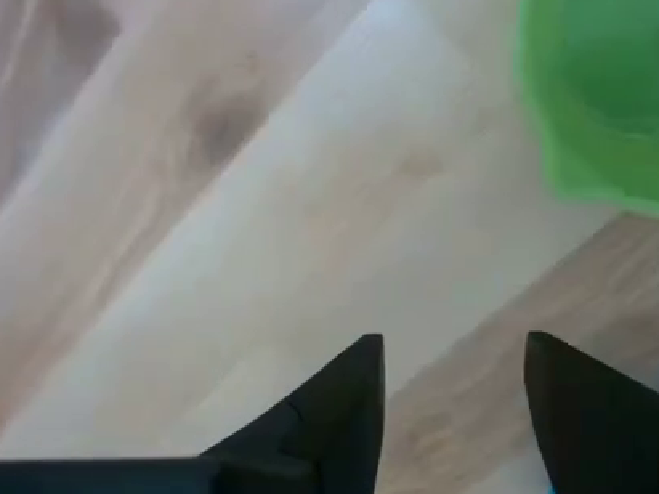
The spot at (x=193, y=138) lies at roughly 15.9 cm from the camera.
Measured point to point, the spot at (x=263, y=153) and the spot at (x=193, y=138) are 2.1 cm apart.
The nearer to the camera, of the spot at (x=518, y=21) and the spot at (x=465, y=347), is the spot at (x=518, y=21).
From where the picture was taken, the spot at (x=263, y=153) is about 15.5 cm away.
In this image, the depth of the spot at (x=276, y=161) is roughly 15.5 cm.
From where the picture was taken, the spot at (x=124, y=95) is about 15.9 cm away.
